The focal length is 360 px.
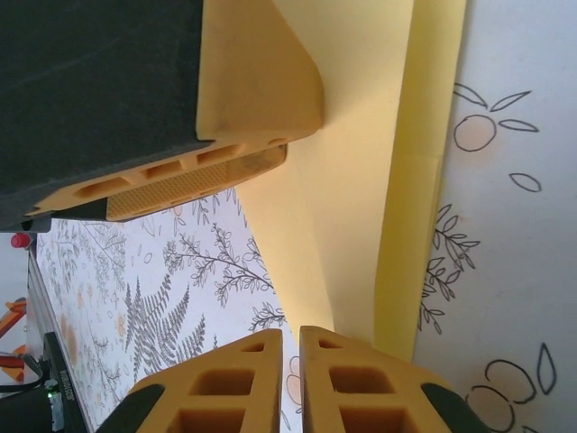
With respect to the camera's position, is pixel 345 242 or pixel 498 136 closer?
pixel 498 136

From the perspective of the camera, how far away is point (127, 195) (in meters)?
0.110

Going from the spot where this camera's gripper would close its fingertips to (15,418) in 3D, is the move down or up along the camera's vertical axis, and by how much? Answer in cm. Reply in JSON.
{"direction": "down", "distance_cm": 15.9}

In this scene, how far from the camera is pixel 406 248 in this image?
86 millimetres

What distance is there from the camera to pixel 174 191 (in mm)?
113

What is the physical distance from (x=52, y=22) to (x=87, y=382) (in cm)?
36.2

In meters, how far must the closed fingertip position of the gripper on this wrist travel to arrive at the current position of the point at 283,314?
0.030

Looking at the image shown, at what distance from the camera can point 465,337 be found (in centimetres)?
7.8

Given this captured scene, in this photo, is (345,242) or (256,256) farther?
(256,256)

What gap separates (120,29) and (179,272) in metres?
0.143

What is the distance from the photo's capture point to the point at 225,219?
0.147 metres

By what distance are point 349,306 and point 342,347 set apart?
0.066 ft

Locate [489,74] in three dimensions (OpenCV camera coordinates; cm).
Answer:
(4.2, -3.0, 7.4)

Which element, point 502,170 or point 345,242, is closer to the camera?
point 502,170

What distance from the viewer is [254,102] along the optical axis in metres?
0.063

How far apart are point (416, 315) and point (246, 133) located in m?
0.059

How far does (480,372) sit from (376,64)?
0.247 ft

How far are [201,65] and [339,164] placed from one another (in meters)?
0.052

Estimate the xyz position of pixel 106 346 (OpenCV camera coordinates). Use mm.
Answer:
(-143, 102, 275)

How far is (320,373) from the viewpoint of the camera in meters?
0.068

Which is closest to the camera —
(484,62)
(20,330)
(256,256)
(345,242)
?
(484,62)

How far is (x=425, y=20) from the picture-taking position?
0.080m

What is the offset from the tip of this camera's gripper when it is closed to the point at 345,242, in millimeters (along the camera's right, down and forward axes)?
(15, -27, 5)

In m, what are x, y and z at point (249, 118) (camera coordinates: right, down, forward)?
(-0.007, -0.017, 0.062)

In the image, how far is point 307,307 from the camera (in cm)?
11.1

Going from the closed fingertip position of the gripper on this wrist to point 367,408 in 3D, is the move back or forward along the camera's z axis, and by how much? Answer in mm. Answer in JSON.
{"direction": "back", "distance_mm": 35}

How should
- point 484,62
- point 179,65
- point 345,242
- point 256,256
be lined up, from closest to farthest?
point 179,65
point 484,62
point 345,242
point 256,256
